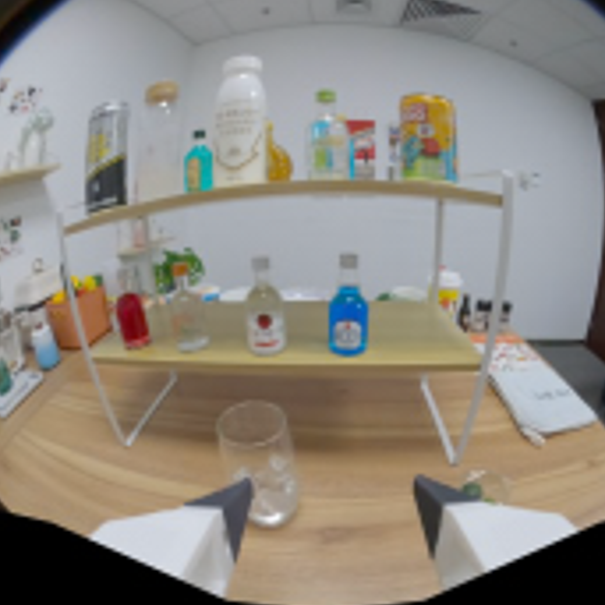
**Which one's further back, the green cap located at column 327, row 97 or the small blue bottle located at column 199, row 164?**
The small blue bottle is deeper.

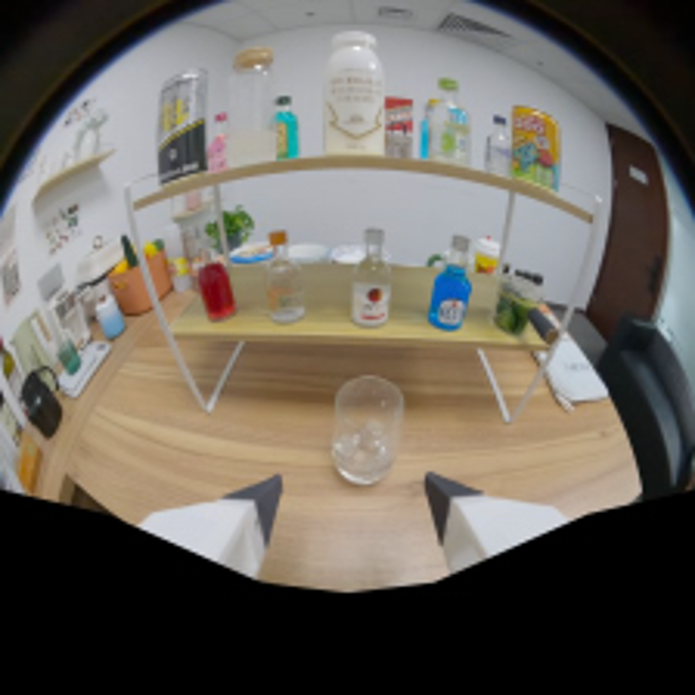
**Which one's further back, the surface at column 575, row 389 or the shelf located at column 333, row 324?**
The surface at column 575, row 389 is deeper.

